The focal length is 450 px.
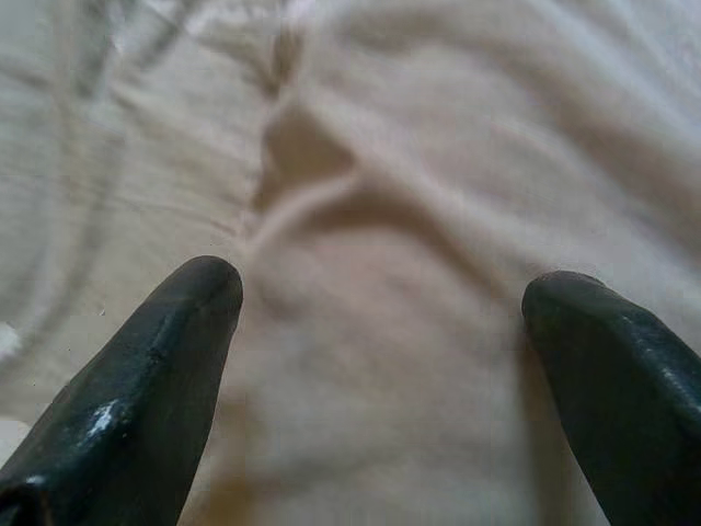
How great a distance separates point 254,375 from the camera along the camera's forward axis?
0.375 feet

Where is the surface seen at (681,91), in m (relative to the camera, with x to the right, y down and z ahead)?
(0.095, -0.050, 0.128)

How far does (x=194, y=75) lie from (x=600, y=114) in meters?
0.19

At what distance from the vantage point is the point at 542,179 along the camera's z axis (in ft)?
0.37

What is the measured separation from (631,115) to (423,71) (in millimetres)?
58

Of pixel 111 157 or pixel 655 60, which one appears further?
pixel 111 157

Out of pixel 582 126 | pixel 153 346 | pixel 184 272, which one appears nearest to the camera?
pixel 153 346

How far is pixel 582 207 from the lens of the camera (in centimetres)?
11.1

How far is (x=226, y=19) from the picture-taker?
0.759 ft

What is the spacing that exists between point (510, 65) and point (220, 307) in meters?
0.10

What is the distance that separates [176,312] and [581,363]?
0.07 metres

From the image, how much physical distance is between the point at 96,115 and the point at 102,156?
2.1 cm

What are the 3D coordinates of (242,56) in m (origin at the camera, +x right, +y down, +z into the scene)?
(-0.060, -0.108, 0.230)

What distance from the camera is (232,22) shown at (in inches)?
9.12

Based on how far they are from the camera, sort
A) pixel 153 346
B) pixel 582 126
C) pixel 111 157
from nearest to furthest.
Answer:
pixel 153 346
pixel 582 126
pixel 111 157

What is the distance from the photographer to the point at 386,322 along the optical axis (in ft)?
0.35

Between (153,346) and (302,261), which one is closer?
(153,346)

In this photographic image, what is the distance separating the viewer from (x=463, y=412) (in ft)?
0.32

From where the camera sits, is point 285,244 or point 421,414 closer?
point 421,414

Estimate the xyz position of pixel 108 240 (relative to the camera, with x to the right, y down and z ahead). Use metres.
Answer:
(-0.110, -0.010, 0.194)

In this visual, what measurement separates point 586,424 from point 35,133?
236mm

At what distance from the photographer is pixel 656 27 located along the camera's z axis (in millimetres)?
138

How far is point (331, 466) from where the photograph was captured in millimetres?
100
